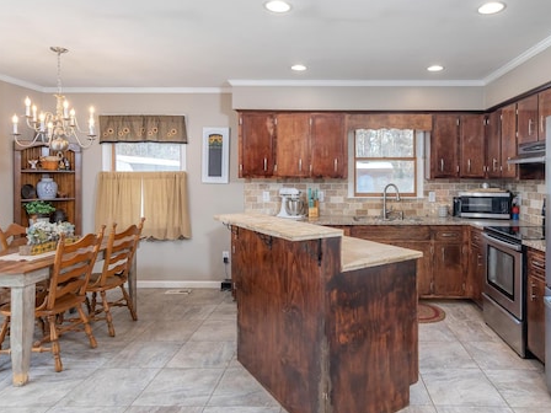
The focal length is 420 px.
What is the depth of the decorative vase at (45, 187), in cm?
489.8
